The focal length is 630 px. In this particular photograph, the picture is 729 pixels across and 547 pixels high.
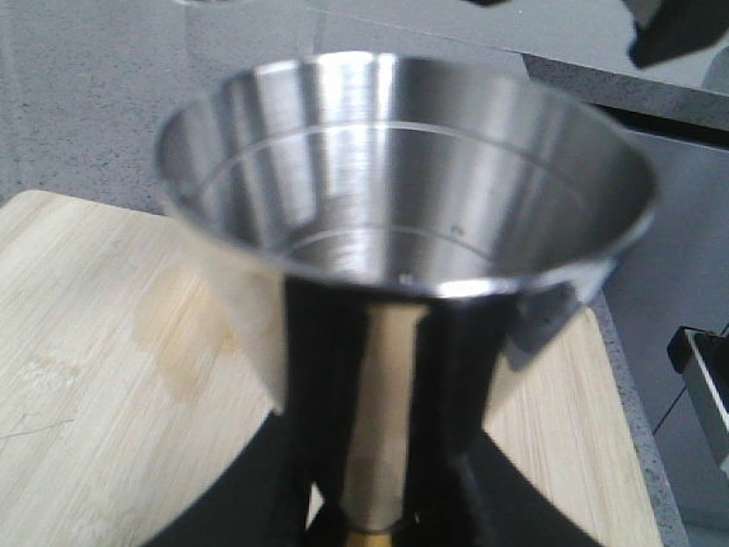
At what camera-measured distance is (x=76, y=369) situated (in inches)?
8.78

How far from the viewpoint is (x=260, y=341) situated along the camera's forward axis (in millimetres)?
70

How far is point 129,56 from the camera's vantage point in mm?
491

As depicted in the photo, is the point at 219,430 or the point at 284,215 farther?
the point at 219,430

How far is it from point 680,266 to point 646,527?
2.350 ft

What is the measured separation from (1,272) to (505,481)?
238 millimetres

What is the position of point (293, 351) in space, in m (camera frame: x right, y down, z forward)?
(-0.007, 0.008, 0.066)

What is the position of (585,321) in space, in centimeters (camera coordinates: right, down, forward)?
(10.4, 2.2, 29.6)

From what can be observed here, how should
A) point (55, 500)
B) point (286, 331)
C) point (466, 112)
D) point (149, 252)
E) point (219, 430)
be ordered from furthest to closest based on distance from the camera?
point (149, 252)
point (219, 430)
point (55, 500)
point (466, 112)
point (286, 331)

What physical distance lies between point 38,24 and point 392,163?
509mm

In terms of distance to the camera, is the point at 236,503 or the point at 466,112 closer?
the point at 236,503

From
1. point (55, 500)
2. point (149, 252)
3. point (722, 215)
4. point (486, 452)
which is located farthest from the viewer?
point (722, 215)

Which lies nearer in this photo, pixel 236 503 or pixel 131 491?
pixel 236 503

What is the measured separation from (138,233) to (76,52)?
0.270m

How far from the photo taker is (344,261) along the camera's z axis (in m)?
0.124

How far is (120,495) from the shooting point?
0.623 ft

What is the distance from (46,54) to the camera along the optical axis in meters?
0.468

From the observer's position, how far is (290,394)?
74mm

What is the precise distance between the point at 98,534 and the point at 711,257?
33.13 inches

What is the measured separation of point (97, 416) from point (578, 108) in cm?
17.9

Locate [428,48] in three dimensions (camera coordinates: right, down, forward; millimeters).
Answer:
(66, -234, 646)

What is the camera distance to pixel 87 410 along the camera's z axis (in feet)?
0.691

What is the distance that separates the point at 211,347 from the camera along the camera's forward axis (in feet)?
0.791
